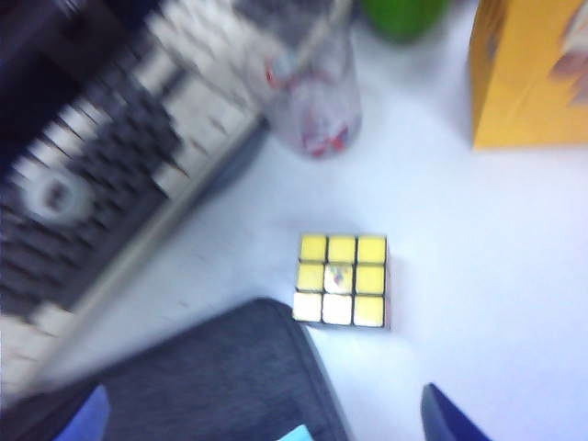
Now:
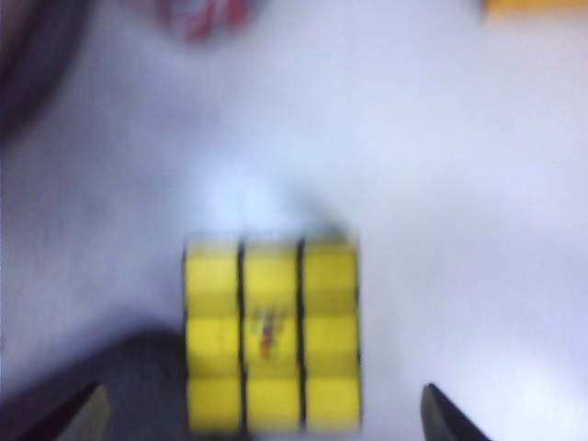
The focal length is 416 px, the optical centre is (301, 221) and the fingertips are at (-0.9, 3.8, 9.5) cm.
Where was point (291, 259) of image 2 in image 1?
[352, 240]
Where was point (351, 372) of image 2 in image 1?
[379, 294]
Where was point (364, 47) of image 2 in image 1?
[405, 158]
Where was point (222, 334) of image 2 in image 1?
[316, 272]
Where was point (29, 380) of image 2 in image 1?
[194, 323]
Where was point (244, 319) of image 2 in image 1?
[327, 265]
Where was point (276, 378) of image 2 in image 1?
[340, 294]
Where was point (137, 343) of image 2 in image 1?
[263, 300]
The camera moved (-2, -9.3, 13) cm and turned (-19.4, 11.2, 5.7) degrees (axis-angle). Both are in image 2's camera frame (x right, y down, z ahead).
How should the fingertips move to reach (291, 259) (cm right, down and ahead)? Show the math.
In image 1: (352, 240)
Lens distortion: small
Without the rotation = (352, 240) rotated by (19.4, -11.2, -5.7) degrees = (265, 94)
Disparity in y = 94 - 259 = -165 px
Pixels from centre = 94 - 221 = -127 px
Depth = (focal length * move down - pixels from centre * move ahead) / disparity = (416 * (-9.3) - (-127) * 13) / (-165) = (-3868.8 - (-1651)) / (-165) = -2217.8 / (-165) = 13.4 cm
Right of the camera = (x - centre x) * depth / focal length = (291 - 301) * 13.4 / 416 = -0.3 cm
Down from the camera = (y - centre y) * depth / focal length = (259 - 221) * 13.4 / 416 = 1.2 cm
Offset = (right, down, depth) - fingertips = (-0.3, 1.2, 13.4) - (-0.9, 3.8, 9.5) = (0.6, -2.6, 3.9) cm
Would closing now pinch that exact spot? no
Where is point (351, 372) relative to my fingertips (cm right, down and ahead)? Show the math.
In image 1: (379, 294)
Lens distortion: small
Without the rotation = (379, 294) rotated by (19.4, -11.2, -5.7) degrees = (296, 148)
Disparity in y = 148 - 372 = -224 px
Pixels from centre = 148 - 221 = -73 px
Depth = (focal length * move down - pixels from centre * move ahead) / disparity = (416 * (-9.3) - (-73) * 13) / (-224) = (-3868.8 - (-949)) / (-224) = -2919.8 / (-224) = 13.0 cm
Right of the camera = (x - centre x) * depth / focal length = (351 - 301) * 13.0 / 416 = 1.6 cm
Down from the camera = (y - centre y) * depth / focal length = (372 - 221) * 13.0 / 416 = 4.7 cm
Offset = (right, down, depth) - fingertips = (1.6, 4.7, 13.0) - (-0.9, 3.8, 9.5) = (2.5, 0.9, 3.5) cm
Would closing now pinch that exact spot? no
